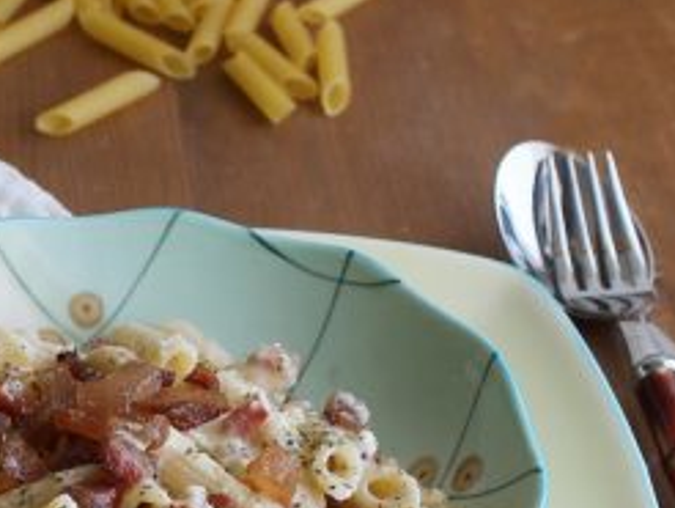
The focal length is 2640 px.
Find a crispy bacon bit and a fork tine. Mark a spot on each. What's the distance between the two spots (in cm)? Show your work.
Crispy bacon bit: at (111, 399), depth ≈ 64.9 cm
Fork tine: at (624, 226), depth ≈ 81.0 cm
Offset across the image ≈ 15.7 cm
Depth offset = 81.0 - 64.9 = 16.1 cm
Straight-line distance = √(offset across the image² + depth offset²) = √(15.7² + 16.1²) = 22.5 cm
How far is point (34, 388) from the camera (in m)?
0.662
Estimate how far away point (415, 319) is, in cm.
70.9
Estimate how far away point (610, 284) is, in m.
0.789
